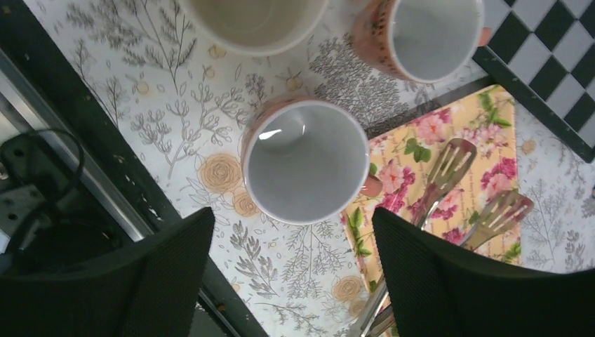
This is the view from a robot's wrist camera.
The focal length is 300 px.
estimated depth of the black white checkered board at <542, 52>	29.3 centimetres
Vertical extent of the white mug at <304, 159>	10.5 centimetres
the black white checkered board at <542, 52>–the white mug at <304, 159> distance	26.0 centimetres
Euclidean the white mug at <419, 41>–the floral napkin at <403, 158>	12.2 centimetres
